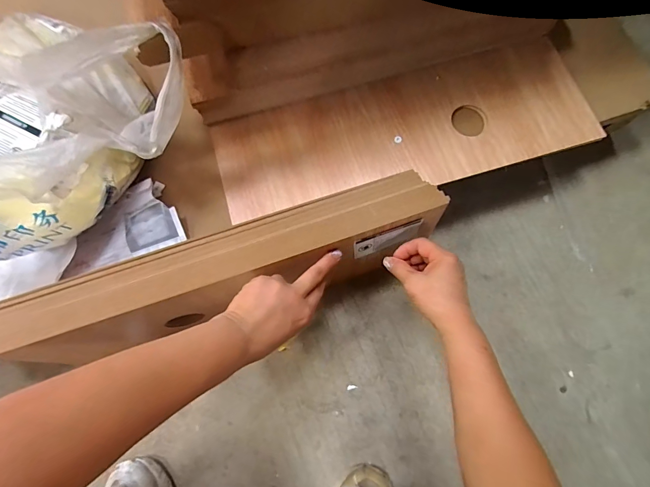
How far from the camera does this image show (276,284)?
36.7 cm

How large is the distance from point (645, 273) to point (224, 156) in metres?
0.69

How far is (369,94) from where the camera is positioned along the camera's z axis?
530 mm

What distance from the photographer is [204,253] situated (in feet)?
1.34

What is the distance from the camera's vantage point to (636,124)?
0.64m

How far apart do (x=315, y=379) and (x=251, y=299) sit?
24.8 centimetres

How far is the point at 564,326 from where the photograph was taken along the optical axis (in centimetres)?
56.5

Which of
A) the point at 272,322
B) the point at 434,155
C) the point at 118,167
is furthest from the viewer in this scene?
the point at 434,155

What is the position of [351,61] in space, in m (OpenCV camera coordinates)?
(0.036, -0.246, 0.488)

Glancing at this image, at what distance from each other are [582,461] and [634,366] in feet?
0.55

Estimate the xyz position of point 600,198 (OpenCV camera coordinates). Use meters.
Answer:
(0.471, -0.078, 0.616)

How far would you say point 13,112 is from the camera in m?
0.45

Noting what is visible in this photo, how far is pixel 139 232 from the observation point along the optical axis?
18.26 inches

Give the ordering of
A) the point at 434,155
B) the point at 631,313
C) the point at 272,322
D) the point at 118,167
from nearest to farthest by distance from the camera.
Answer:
1. the point at 272,322
2. the point at 118,167
3. the point at 434,155
4. the point at 631,313

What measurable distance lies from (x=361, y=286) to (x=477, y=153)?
0.863 feet

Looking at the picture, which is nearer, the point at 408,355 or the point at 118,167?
the point at 118,167

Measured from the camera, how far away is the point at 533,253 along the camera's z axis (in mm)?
592

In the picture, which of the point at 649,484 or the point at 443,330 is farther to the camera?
the point at 649,484

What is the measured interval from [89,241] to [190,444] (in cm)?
32.1

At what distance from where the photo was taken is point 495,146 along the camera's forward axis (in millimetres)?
510

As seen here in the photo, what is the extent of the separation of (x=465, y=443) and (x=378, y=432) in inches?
9.43

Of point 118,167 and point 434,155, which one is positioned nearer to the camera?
point 118,167

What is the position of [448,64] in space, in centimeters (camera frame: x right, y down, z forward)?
(18.3, -26.5, 53.4)
